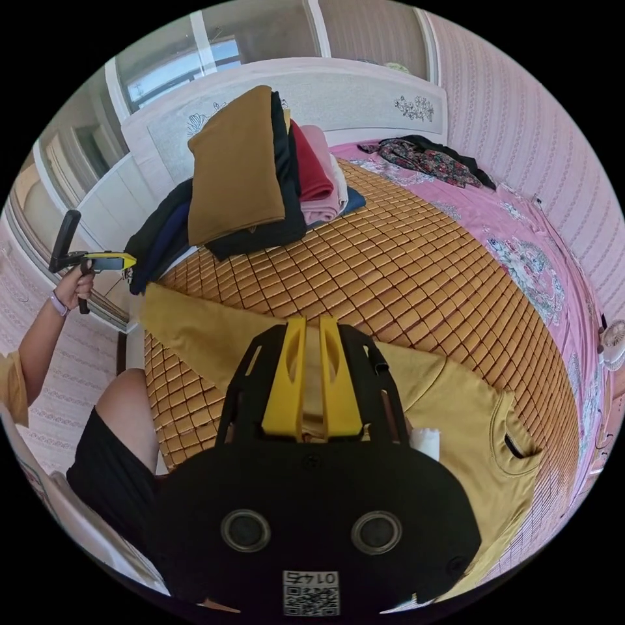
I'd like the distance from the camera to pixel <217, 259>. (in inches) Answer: 14 in
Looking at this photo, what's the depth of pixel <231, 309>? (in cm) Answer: 30 cm
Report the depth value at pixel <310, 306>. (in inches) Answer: 11 in
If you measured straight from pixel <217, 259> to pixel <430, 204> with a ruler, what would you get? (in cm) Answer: 57 cm
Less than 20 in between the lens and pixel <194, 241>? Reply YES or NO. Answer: YES
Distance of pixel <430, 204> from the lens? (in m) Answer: 0.39 m
